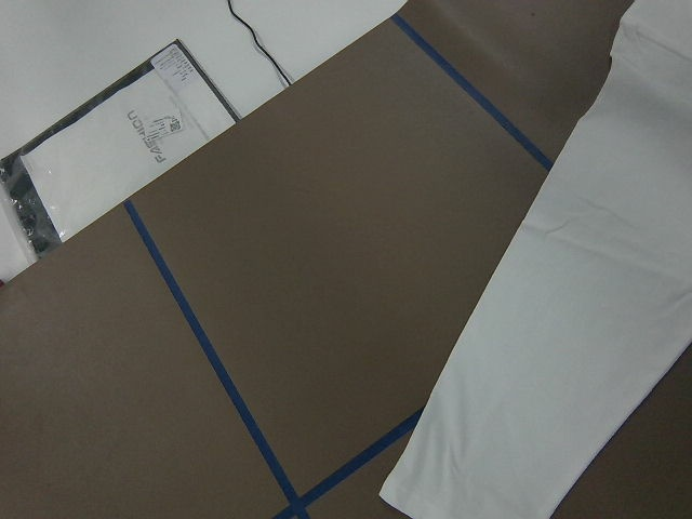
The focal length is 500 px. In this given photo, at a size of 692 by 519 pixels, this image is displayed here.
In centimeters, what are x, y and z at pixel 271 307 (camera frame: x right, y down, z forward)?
(-7.9, 4.8, 53.1)

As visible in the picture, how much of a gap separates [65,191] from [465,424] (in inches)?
26.28

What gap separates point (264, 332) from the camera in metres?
0.52

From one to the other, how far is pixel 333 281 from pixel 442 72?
27.8 centimetres

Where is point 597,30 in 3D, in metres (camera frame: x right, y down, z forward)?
(0.285, -0.263, 0.569)

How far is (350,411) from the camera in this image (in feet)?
1.58

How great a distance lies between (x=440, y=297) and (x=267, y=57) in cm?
49.4

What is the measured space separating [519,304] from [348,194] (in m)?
0.21

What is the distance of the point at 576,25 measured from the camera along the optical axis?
0.57 meters

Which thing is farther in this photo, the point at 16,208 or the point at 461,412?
the point at 16,208

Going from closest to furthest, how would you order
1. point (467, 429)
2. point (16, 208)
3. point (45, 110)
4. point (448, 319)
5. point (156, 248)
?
1. point (467, 429)
2. point (448, 319)
3. point (156, 248)
4. point (16, 208)
5. point (45, 110)

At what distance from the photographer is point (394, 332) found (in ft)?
1.64

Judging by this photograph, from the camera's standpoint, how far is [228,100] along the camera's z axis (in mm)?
763

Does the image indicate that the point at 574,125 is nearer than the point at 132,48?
Yes

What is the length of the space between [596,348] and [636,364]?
0.116 ft

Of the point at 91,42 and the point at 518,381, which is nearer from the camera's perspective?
the point at 518,381

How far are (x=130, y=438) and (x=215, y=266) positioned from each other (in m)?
0.20

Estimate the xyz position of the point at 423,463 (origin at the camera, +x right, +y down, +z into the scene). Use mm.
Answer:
(69, 182, 456)

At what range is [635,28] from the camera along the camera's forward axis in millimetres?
560

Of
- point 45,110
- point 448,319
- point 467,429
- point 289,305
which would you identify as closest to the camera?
point 467,429

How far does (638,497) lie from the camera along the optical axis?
0.42 m

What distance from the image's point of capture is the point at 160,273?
568mm

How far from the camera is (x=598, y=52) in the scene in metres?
0.56
